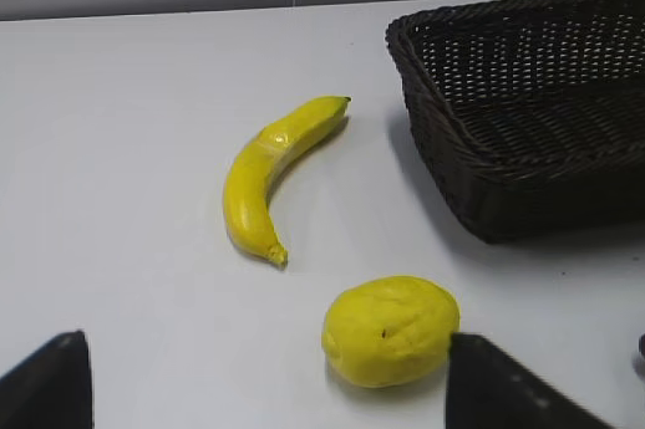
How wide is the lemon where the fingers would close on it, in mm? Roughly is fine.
About 85 mm.
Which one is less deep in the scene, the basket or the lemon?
The lemon.
